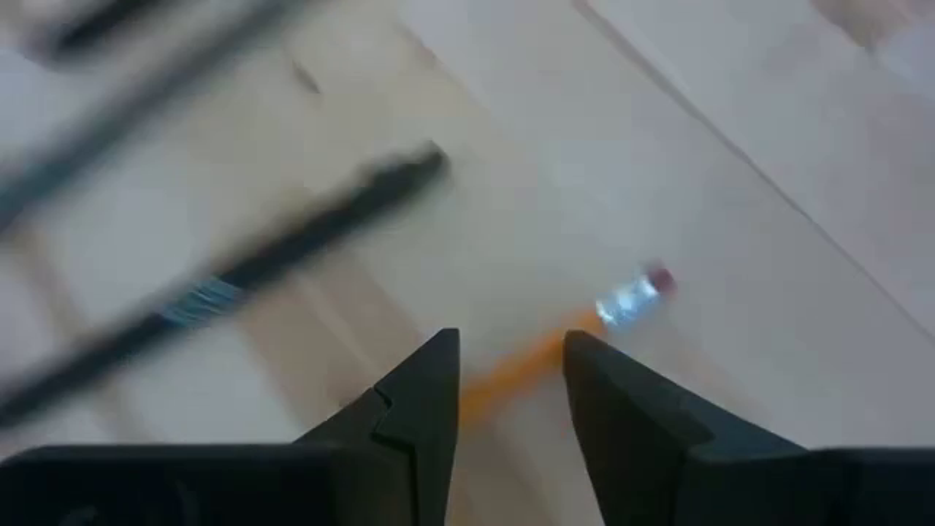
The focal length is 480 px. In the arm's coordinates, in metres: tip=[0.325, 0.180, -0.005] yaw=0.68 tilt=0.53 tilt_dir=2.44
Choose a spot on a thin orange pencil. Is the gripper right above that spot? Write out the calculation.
Thin orange pencil: at (529, 364)
Where the gripper would land: (515, 346)
Gap right in the picture ≈ 0.003 m
Gap up in the picture ≈ -0.004 m
Picture right, in the arm's axes = (cos(yaw), sin(yaw)) = (cos(0.68), sin(0.68)) = (0.778, 0.629)
Picture up, in the arm's axes = (-sin(yaw), cos(yaw)) = (-0.629, 0.778)
Move = gap right × picture right + gap up × picture up = 0.003 × (0.778, 0.629) + (-0.004) × (-0.629, 0.778) = (0.005, -0.001) m
Target = tip + move = (0.325, 0.180) + (0.005, -0.001) = (0.330, 0.179) m
Length of the move = √(0.005² + (-0.001)²) = 0.005 m
Lined up (within 0.02 m)? 0.005 < 0.02, so yes
